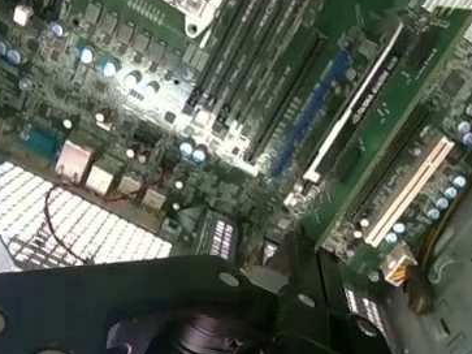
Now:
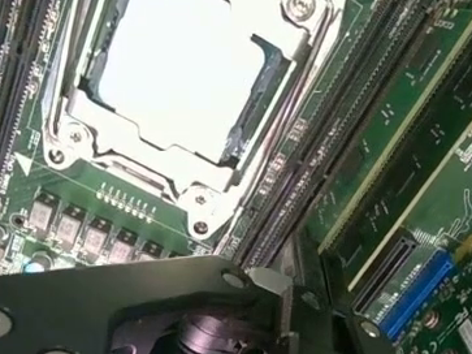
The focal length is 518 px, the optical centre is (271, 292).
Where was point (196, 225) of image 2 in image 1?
[190, 27]
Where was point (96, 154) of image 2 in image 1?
out of view
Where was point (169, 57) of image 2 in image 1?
out of view
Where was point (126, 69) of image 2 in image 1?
out of view
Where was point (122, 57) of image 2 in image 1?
out of view
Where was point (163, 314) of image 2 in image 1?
on the gripper
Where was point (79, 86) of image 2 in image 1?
out of view
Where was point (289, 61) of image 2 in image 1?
out of view
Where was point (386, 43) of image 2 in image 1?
out of view
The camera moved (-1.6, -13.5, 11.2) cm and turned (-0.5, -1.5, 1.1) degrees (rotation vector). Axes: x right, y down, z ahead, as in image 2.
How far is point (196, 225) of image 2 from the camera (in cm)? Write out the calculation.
Same point in image 1: (190, 27)
Lens distortion: small
Corrected for the turn = (190, 27) rotated by (0.5, 1.5, -1.1) degrees = (198, 24)
Disparity in y = 24 - 225 = -201 px
Pixels from centre = 24 - 292 = -268 px
Depth = (focal length × move down - pixels from centre × move ahead) / disparity = (518 × (-13.5) - (-268) × 11.2) / (-201) = (-6993 - (-3001.6)) / (-201) = -3991.4 / (-201) = 19.9 cm
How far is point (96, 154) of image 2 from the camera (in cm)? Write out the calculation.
Same point in image 1: out of view, so can't triangulate
Depth by eye ≈ 17.7 cm
